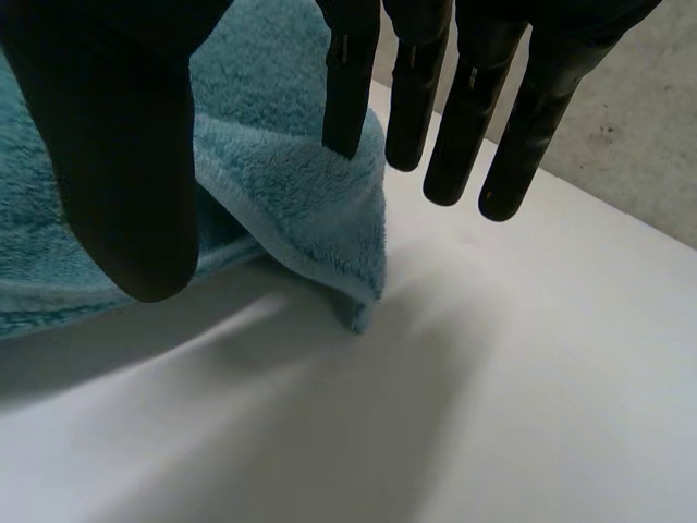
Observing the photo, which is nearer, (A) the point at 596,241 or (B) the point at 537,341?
(B) the point at 537,341

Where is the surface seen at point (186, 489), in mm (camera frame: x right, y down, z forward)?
(-71, 104, 191)

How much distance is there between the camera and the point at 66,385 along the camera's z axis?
0.695 feet

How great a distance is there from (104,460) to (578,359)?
0.301 metres

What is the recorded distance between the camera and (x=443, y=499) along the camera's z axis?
0.703 ft

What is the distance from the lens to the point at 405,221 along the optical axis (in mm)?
368

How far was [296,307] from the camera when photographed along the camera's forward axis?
0.276 meters

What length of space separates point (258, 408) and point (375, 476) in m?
0.069

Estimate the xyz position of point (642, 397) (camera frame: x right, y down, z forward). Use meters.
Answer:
(0.207, 0.097, 0.296)

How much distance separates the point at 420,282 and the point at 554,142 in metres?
0.370

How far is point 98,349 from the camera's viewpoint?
22.8 cm

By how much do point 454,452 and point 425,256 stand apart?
151 millimetres

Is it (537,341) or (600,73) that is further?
(600,73)

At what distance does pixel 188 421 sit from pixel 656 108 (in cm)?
57.8

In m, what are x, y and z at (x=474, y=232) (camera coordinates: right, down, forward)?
(0.115, -0.022, 0.380)

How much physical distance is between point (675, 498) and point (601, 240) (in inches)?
10.61

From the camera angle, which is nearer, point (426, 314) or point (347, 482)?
point (347, 482)

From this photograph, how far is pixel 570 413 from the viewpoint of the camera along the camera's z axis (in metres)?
0.271

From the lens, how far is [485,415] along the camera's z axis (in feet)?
0.836

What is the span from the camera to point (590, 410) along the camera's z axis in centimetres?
27.6

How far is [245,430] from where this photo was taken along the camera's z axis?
216mm

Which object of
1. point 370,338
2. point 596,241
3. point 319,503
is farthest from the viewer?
point 596,241

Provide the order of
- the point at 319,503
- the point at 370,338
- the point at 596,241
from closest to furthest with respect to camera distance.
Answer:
the point at 319,503
the point at 370,338
the point at 596,241
